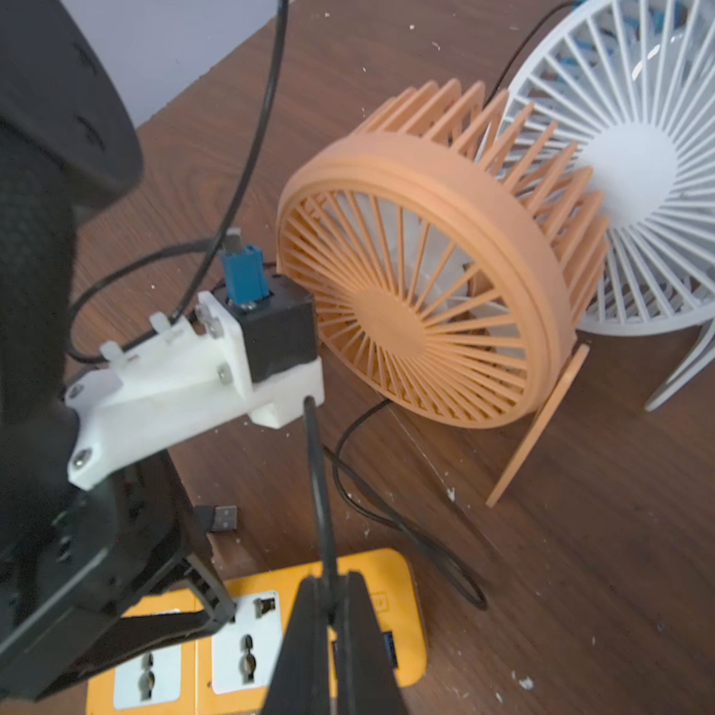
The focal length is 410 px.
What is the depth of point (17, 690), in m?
0.112
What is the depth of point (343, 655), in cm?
7.0
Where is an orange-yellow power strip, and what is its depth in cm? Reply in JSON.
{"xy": [382, 567], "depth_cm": 18.1}
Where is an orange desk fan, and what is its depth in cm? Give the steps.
Position in the image: (476, 344)
Opposite edges: (344, 139), (578, 370)
Apparent size = √((578 - 344)² + (370 - 139)²) = 329 px
Physical size ≈ 10.9 cm
Distance = focal length × physical size / apparent size = 410 × 10.9 / 329 = 13.6 cm
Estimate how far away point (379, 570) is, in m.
0.180
